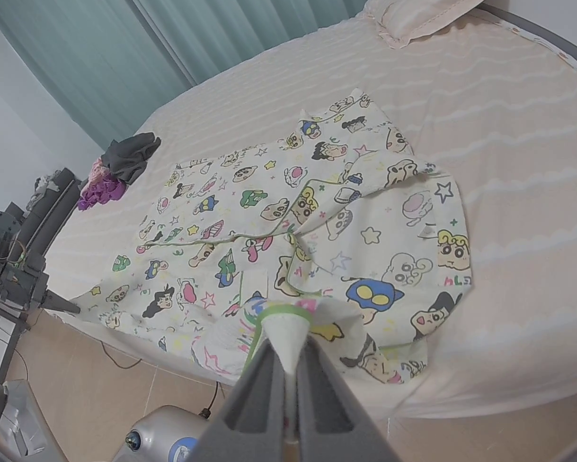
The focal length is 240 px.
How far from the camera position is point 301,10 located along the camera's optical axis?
1155 mm

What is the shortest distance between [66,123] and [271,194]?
2.998 m

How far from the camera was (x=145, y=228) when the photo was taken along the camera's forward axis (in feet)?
1.693

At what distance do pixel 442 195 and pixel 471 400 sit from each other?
21.5 cm

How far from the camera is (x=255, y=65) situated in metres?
1.028

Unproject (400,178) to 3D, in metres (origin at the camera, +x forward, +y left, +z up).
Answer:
(0.269, -0.132, 0.060)

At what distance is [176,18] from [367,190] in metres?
1.860

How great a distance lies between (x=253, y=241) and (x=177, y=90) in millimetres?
1930

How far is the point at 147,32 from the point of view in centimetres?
126.9

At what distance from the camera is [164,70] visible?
4.963ft

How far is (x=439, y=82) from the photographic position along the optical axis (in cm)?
36.7

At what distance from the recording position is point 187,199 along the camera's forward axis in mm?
511

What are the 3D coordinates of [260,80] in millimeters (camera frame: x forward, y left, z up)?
(820, 104, 563)

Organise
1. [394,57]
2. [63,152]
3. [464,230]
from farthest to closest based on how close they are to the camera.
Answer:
1. [63,152]
2. [394,57]
3. [464,230]

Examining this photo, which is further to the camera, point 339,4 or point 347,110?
point 339,4

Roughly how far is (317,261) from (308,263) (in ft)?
0.034

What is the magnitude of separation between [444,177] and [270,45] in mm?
1630

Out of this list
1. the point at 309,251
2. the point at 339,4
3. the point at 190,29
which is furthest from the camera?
the point at 190,29

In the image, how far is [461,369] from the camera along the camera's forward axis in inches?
6.76

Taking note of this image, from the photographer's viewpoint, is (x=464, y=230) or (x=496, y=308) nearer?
(x=496, y=308)

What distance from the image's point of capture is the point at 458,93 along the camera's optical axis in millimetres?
330

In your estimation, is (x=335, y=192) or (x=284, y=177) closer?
(x=335, y=192)

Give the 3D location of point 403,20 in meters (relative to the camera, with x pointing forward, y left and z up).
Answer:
(0.502, -0.329, 0.581)
